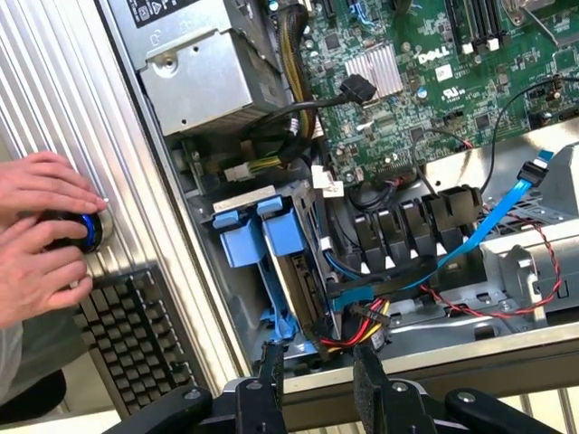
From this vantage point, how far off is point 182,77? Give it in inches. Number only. 8.6
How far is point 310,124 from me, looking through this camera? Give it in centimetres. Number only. 28.5
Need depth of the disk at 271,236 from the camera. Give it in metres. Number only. 0.243
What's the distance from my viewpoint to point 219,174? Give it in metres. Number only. 0.264
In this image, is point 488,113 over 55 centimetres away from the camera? no
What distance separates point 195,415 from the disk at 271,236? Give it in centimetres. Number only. 16.0
